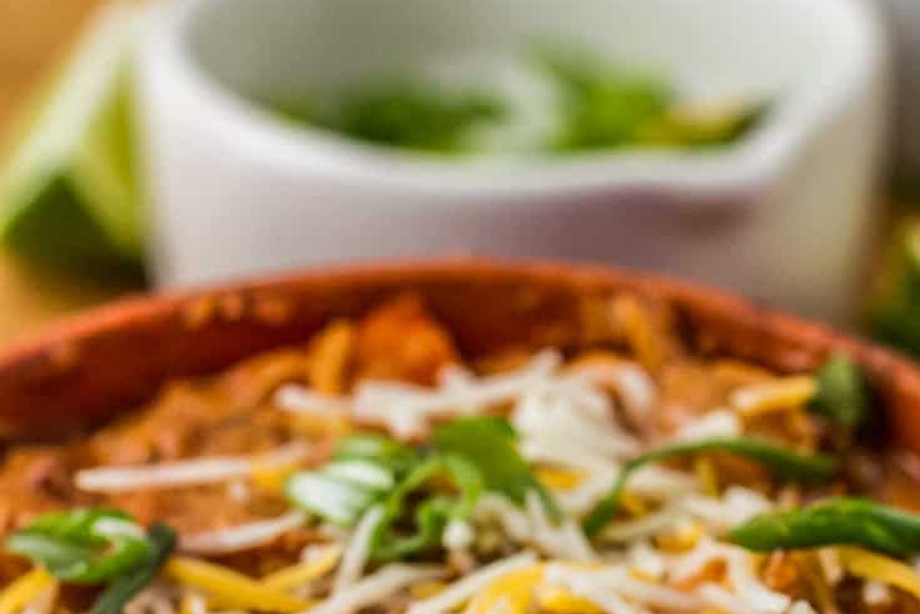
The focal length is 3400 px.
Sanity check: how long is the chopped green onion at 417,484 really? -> About 2 centimetres.
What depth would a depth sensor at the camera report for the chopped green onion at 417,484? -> About 31 centimetres.
